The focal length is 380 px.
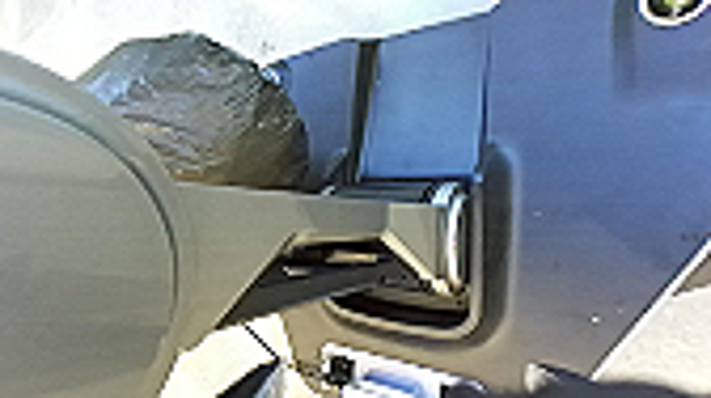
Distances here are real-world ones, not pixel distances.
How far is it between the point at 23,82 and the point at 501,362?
0.434 meters

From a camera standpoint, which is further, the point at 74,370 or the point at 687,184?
the point at 687,184

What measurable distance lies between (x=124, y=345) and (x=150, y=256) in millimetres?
31

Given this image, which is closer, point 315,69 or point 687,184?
point 687,184

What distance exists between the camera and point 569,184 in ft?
1.255

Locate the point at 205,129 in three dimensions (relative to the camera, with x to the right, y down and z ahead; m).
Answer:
(-0.140, -0.066, 0.359)

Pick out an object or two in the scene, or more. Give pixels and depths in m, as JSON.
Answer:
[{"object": "bag", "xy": [213, 112], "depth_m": 0.364}]

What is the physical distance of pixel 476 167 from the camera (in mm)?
423

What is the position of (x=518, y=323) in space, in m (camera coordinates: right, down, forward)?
(0.170, 0.129, 0.396)

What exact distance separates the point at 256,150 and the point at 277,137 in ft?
0.094

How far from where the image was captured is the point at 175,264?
0.477ft

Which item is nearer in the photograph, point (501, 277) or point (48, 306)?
point (48, 306)

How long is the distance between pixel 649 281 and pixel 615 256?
1.34 inches

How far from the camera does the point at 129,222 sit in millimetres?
129

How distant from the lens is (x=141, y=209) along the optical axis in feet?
0.438

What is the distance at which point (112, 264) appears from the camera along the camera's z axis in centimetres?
12.5

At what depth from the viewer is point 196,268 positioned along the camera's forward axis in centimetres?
15.8

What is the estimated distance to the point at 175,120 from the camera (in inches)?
13.96
